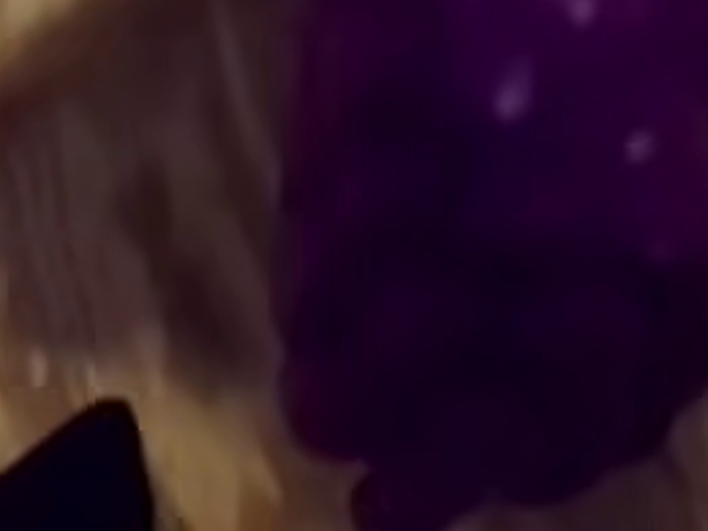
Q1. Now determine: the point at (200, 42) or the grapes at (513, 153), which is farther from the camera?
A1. point at (200, 42)

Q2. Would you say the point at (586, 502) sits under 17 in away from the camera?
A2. yes

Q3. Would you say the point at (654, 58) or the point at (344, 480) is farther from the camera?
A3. point at (344, 480)

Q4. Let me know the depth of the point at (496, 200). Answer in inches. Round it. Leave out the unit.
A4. 5

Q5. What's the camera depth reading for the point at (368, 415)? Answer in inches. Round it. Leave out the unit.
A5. 5

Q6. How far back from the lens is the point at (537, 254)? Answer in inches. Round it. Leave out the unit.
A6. 5

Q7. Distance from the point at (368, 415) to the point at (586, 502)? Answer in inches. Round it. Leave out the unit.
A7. 3

